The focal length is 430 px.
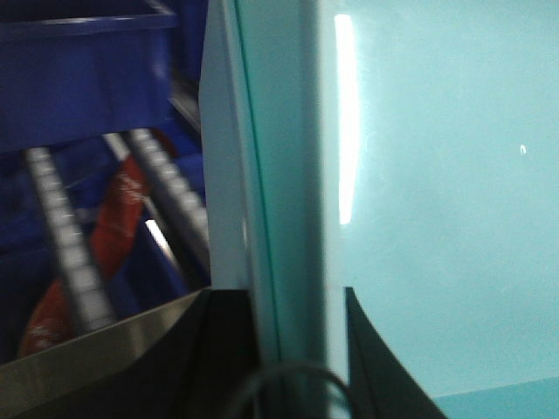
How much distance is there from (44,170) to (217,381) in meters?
0.615

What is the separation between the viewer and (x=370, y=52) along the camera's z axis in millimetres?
190

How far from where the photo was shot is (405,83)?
0.197 m

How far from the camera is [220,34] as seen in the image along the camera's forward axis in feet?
0.433

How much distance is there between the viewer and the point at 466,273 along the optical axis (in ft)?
0.660

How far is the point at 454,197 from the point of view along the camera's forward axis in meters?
0.203

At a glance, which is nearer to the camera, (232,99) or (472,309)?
(232,99)

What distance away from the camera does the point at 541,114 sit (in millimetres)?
220

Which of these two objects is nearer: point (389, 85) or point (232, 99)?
point (232, 99)

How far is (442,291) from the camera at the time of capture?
196mm

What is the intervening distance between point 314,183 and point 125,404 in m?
0.048

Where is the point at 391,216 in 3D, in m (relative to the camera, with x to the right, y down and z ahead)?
(0.053, 0.011, 0.188)

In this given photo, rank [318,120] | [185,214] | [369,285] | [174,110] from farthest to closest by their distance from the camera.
[174,110], [185,214], [369,285], [318,120]

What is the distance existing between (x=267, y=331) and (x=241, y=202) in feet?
0.121

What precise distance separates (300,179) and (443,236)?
0.438 feet

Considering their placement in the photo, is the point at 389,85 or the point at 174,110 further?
the point at 174,110

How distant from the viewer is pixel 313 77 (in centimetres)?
8.0

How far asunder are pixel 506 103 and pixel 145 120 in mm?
561

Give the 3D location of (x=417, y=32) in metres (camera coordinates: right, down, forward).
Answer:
(0.068, -0.072, 0.199)

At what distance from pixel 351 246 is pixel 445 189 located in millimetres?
55

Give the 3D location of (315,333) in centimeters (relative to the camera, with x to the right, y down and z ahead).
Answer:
(0.9, 2.7, 8.2)

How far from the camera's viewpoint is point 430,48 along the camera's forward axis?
201 millimetres

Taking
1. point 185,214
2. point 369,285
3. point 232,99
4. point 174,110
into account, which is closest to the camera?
point 232,99
